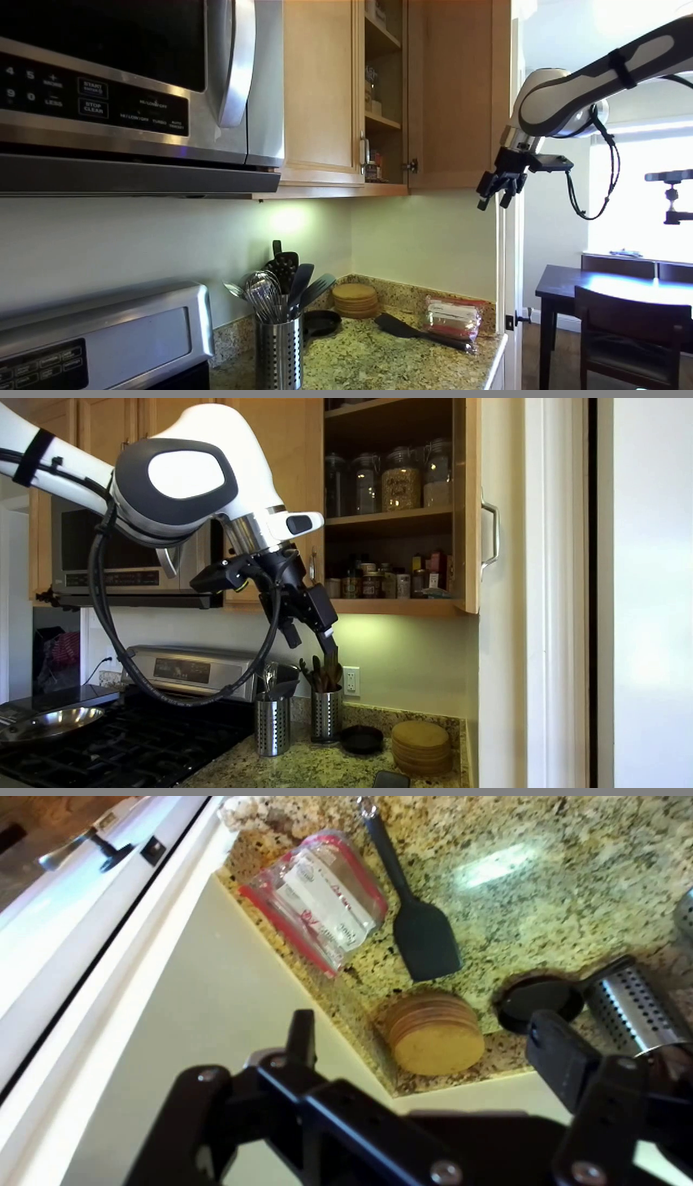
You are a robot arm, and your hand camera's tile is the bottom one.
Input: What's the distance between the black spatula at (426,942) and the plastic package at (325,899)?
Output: around 0.210 meters
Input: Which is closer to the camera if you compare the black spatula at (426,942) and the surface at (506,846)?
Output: the surface at (506,846)
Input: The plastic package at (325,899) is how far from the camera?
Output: around 0.540 meters
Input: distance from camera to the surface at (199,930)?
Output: around 0.439 meters
